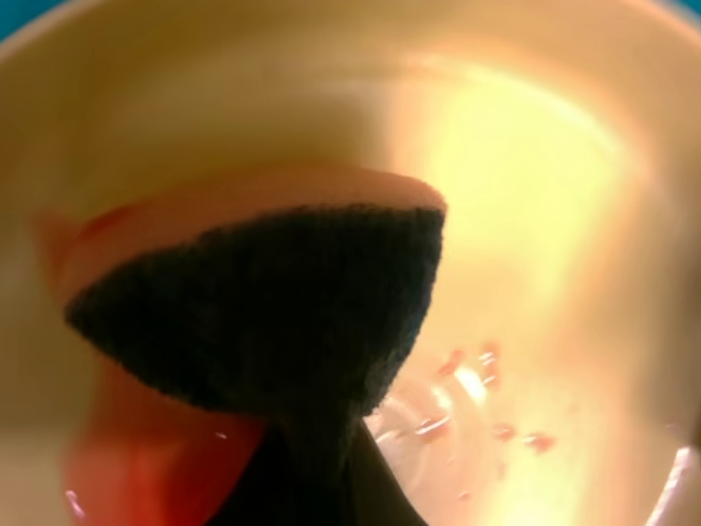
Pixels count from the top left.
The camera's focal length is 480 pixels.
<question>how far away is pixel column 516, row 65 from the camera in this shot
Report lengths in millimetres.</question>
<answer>85 mm</answer>
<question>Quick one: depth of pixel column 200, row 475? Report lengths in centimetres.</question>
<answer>9.8 cm</answer>
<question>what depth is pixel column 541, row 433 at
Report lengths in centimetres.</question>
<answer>10.5 cm</answer>
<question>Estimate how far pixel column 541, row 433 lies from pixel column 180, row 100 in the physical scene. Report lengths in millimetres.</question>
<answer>98 mm</answer>
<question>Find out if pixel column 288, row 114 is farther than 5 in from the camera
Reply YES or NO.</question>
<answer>NO</answer>
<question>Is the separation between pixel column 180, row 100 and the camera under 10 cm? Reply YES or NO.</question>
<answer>YES</answer>
